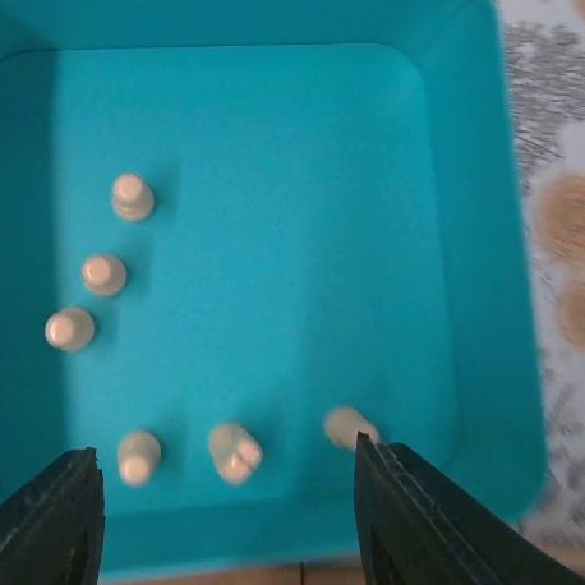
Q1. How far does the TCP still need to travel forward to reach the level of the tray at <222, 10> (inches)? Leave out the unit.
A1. 5.8

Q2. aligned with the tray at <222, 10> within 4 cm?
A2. no

